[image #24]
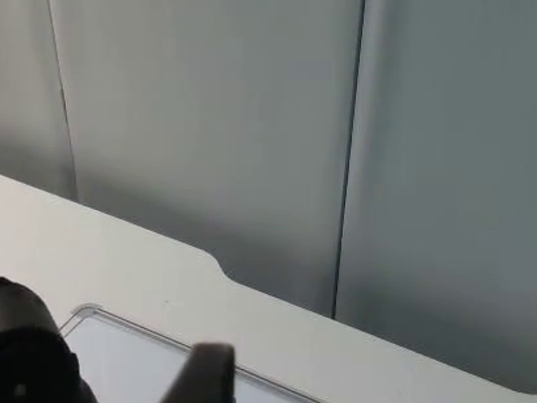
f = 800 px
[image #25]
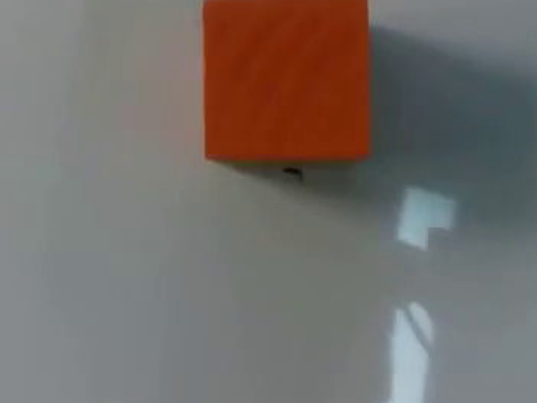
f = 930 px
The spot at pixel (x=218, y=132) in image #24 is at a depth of 89.3 centimeters.
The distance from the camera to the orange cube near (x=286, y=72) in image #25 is 26.7 centimeters.
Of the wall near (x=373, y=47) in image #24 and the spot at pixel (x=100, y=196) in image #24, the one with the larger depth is the spot at pixel (x=100, y=196) in image #24.
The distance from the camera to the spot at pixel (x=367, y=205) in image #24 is 84.3 centimeters.
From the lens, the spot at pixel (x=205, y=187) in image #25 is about 32.5 centimeters away.
